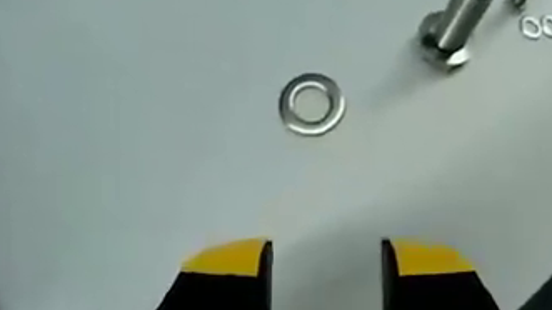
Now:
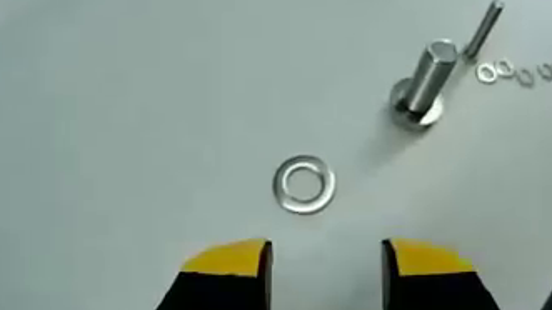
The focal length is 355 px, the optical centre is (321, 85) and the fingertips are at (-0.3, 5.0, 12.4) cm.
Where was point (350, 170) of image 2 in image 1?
[364, 97]
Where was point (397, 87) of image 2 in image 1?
[428, 20]
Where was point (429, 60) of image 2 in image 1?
out of view
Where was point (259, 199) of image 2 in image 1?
[263, 115]
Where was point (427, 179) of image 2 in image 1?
[445, 123]
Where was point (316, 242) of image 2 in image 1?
[318, 167]
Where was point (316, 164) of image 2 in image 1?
[326, 84]
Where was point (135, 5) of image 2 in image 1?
out of view
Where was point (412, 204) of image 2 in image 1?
[427, 146]
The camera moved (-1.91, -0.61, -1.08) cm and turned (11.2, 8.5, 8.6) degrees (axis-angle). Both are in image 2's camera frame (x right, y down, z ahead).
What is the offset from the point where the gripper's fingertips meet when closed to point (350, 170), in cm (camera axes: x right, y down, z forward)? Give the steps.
Same point in image 1: (364, 97)
Lens distortion: small
Corrected for the turn = (364, 97) rotated by (-11.2, -8.5, -8.6) degrees = (318, 165)
Shift in x = 318 − 350 = -32 px
Pixels from centre = 318 − 321 = -3 px
Depth = (focal length × move right − pixels from centre × move ahead) ÷ shift = (355 × (-1.91) − (-3) × (-1.08)) ÷ (-32) = (-678.05 − 3.24) ÷ (-32) = -681.29 ÷ (-32) = 21.3 cm
Right of the camera = (x − centre x) × depth ÷ focal length = (350 − 321) × 21.3 ÷ 355 = 1.7 cm
Down from the camera = (y − centre y) × depth ÷ focal length = (170 − 85) × 21.3 ÷ 355 = 5.1 cm
Offset = (right, down, depth) − fingertips = (1.7, 5.1, 21.3) − (-0.3, 5.0, 12.4) = (2.0, 0.1, 8.9) cm
Would closing now pinch that exact spot? no
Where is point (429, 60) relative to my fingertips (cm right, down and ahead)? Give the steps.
Same point in image 1: out of view, so can't triangulate
Estimated depth ≈ 18.5 cm
Right of the camera ≈ 5.8 cm
Down from the camera ≈ -1.3 cm
Offset = (right, down, depth) − fingertips = (5.8, -1.3, 18.5) − (-0.3, 5.0, 12.4) = (6.1, -6.3, 6.1) cm
Would closing now pinch that exact spot? no
